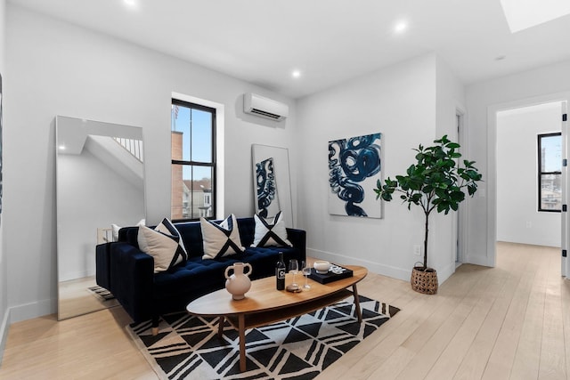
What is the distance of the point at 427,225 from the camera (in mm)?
3293

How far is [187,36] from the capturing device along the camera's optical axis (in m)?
3.02

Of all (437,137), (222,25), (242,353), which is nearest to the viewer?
(242,353)

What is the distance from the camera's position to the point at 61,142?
2668mm

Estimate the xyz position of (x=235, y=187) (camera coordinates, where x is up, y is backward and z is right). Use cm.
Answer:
(4, -406, -71)

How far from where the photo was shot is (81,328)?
7.88 ft

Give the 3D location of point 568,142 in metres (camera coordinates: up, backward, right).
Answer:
(0.60, -3.63, 3.62)

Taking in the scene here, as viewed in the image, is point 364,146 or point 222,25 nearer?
point 222,25

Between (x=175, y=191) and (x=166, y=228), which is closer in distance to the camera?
(x=166, y=228)

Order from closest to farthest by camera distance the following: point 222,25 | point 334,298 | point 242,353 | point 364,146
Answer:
point 242,353, point 334,298, point 222,25, point 364,146

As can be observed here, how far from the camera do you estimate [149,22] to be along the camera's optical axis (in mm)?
2766

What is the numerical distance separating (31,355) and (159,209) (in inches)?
64.4

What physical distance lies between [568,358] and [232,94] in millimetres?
4232

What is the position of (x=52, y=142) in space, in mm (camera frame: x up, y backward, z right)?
(443, -2664, -2184)

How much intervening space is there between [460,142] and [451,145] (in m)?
1.61

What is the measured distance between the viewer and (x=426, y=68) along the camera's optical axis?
11.1 feet

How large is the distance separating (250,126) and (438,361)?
3503 mm

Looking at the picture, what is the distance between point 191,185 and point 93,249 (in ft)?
4.55

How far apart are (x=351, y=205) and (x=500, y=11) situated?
8.57ft

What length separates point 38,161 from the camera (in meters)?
2.60

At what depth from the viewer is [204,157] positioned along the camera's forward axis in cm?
396

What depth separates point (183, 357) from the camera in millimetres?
1995
